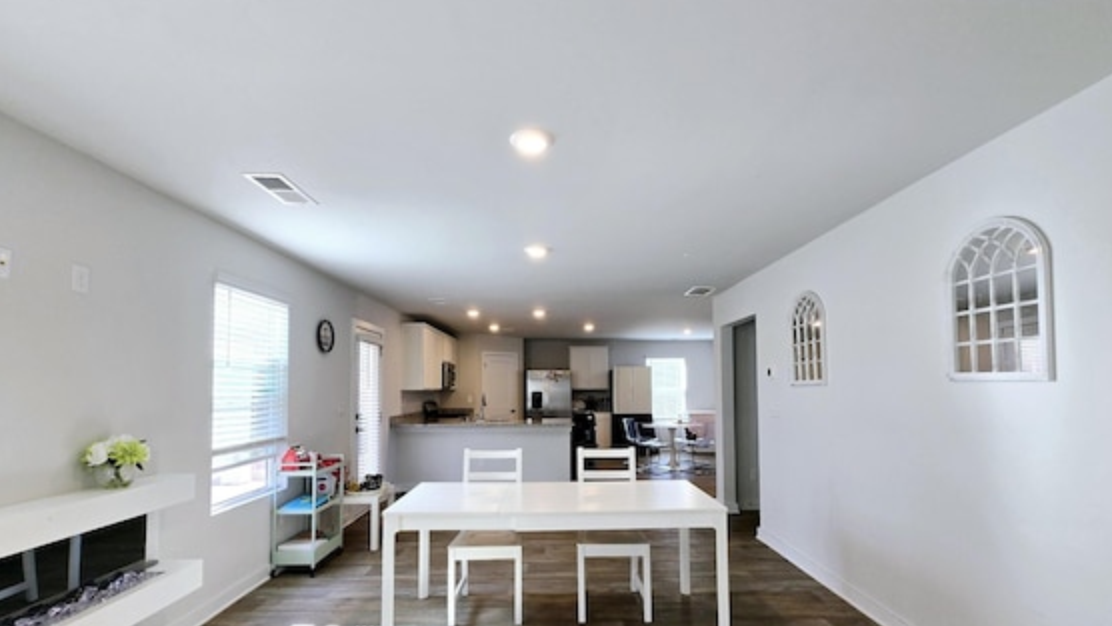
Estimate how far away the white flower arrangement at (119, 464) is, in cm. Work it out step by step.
Edges: (79, 461), (150, 461)
Actual size ≈ 30.5 cm
Apparent size = 150 - 79 = 71 px
Focal length ≈ 520 px
Distance = focal length × actual size / apparent size = 520 × 30.5 / 71 = 223.4 cm
